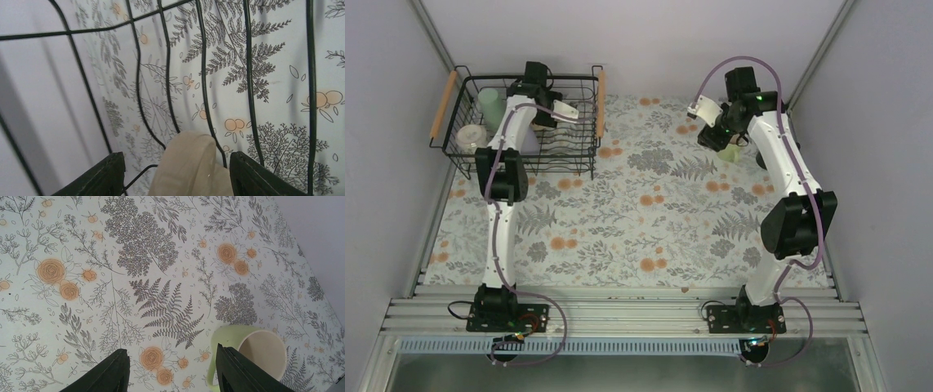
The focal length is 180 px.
(1) Measure the gap from the fingertips to the light green mug at pixel 248,349. Measure in cm. Answer in a sentence.
Solution: It measures 25.8 centimeters.
